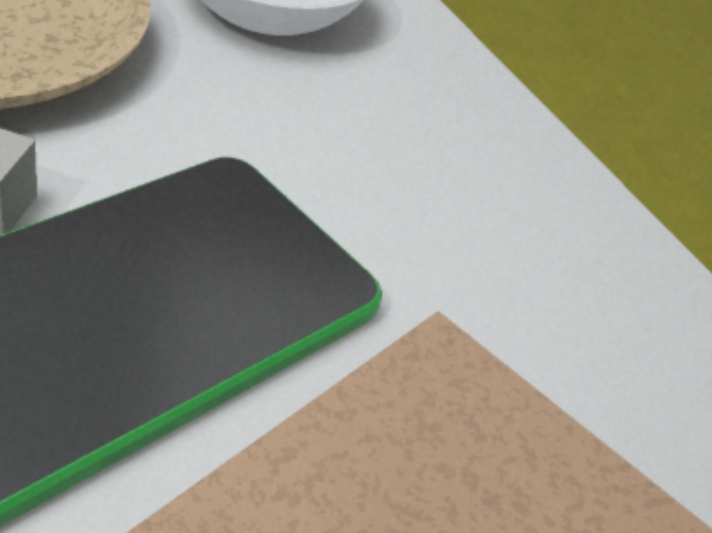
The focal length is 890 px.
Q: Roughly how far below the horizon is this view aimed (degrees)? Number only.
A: 42
